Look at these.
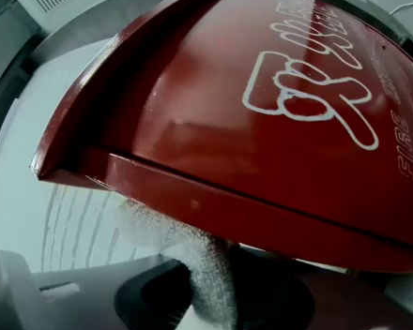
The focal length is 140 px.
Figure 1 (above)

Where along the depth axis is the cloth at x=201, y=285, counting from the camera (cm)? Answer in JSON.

{"estimate_cm": 6.9}

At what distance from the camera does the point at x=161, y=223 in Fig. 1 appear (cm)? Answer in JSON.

{"estimate_cm": 8.7}

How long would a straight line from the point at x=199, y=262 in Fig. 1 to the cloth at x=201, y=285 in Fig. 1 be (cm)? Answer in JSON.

{"estimate_cm": 1.5}

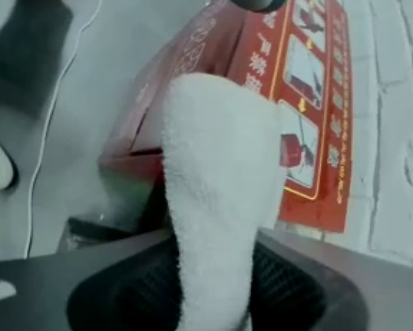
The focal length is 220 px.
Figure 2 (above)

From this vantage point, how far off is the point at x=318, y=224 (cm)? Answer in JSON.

{"estimate_cm": 18.7}

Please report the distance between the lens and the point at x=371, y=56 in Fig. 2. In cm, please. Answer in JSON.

{"estimate_cm": 28.0}

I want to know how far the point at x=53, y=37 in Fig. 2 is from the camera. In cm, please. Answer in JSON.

{"estimate_cm": 50.6}

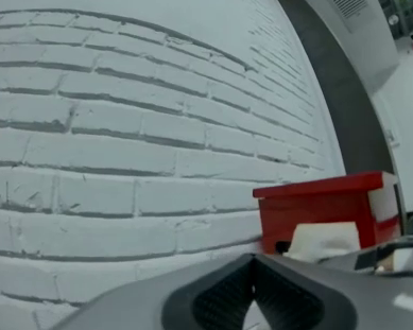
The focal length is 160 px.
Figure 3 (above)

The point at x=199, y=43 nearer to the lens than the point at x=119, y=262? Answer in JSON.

{"estimate": false}

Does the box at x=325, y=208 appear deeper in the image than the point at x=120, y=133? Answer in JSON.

{"estimate": false}

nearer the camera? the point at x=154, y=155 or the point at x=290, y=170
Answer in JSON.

{"estimate": "point at x=154, y=155"}

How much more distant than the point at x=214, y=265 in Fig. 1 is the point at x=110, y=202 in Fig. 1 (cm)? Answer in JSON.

{"estimate_cm": 24.5}

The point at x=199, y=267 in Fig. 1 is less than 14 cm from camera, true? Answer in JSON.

{"estimate": true}

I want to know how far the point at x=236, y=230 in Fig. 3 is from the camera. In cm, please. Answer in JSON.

{"estimate_cm": 30.3}

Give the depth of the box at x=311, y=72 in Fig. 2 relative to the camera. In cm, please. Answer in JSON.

{"estimate_cm": 19.3}

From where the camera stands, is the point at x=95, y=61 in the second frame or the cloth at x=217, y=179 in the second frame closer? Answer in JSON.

{"estimate": "cloth at x=217, y=179 in the second frame"}

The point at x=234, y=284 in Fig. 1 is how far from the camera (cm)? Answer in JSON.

{"estimate_cm": 7.0}

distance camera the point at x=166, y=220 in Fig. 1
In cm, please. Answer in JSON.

{"estimate_cm": 8.7}

